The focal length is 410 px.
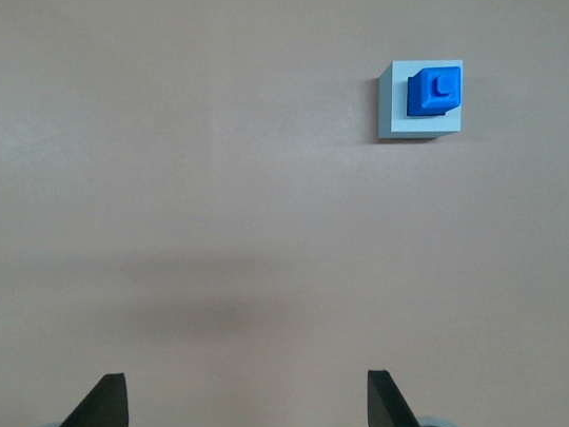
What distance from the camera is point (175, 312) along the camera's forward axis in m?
0.635

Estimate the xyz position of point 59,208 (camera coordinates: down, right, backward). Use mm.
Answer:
(-8, -352, -626)

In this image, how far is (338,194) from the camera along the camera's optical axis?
2.045 ft

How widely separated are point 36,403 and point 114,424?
677mm

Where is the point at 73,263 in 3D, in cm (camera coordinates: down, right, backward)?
(7.9, -33.5, -63.1)

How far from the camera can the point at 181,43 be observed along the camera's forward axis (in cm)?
61.2

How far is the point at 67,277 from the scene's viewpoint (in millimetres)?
633

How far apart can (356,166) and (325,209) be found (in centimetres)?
8.1

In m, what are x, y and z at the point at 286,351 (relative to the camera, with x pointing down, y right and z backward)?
(0.220, 0.002, -0.638)

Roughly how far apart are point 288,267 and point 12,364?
481mm

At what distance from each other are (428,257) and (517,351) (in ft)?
0.690

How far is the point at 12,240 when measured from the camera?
0.630m

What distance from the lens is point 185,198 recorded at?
625 mm

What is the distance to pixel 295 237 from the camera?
62.7cm

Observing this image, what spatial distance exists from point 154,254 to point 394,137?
40.6cm

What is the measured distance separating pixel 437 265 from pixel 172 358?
445 millimetres

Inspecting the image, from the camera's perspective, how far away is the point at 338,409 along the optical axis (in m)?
0.643

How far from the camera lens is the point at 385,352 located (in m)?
0.637
